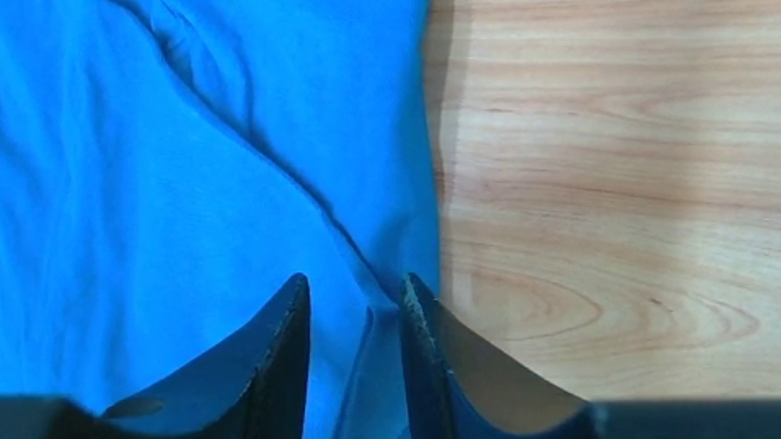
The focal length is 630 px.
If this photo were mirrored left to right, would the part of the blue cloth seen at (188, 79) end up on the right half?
Yes.
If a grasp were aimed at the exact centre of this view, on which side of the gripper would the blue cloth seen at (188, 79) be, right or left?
Left.
